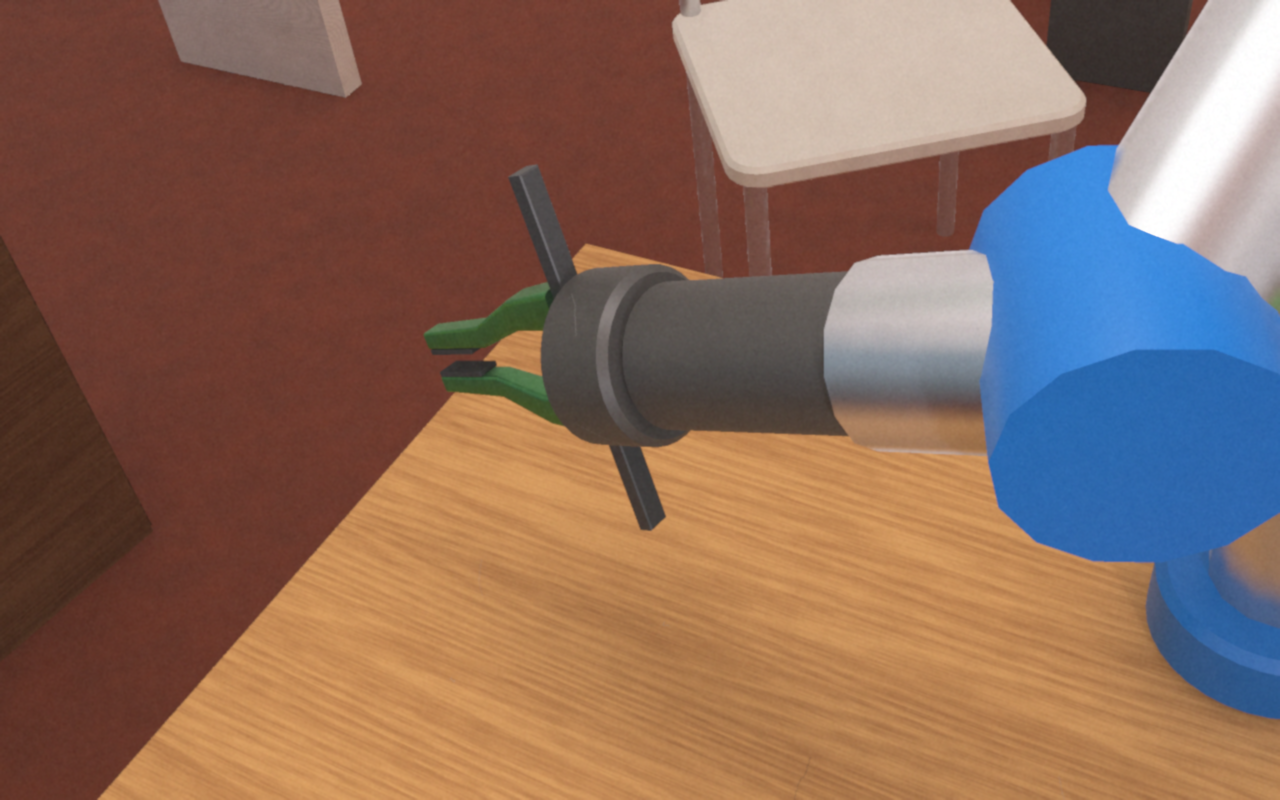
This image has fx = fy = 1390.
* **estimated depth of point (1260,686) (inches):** 20.6
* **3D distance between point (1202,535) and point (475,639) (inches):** 13.9
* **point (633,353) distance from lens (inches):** 16.4
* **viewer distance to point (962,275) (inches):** 13.7
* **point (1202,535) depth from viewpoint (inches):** 12.9
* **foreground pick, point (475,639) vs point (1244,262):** point (1244,262)
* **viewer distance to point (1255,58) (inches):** 12.5
